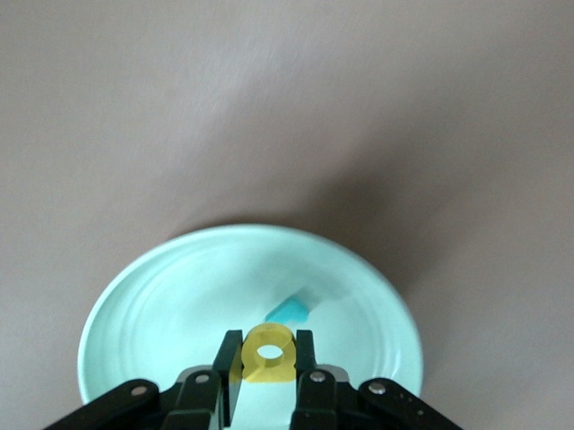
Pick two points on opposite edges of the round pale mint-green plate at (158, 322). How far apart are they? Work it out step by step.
Real span: about 17.0 cm
Opposite edges: (89, 315), (407, 308)
Span in pixels = sqrt((407 - 89)^2 + (315 - 308)^2) = 318 px
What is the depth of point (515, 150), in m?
0.193
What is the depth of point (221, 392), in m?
0.122
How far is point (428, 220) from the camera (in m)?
0.203
